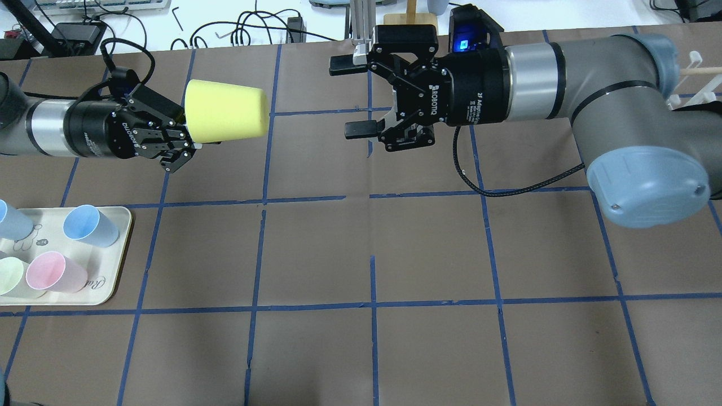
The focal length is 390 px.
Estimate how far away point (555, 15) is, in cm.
118.2
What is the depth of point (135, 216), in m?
0.897
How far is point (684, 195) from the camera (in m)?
0.298
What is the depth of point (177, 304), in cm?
80.5
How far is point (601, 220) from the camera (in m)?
0.832
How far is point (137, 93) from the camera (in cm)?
46.4
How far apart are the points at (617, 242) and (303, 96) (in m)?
0.788
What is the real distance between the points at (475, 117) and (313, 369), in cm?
56.6
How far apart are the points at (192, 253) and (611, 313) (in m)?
0.853
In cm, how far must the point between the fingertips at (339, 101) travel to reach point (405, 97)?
7.3
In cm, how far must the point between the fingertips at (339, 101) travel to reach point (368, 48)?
7.6
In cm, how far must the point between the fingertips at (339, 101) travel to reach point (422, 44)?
11.2
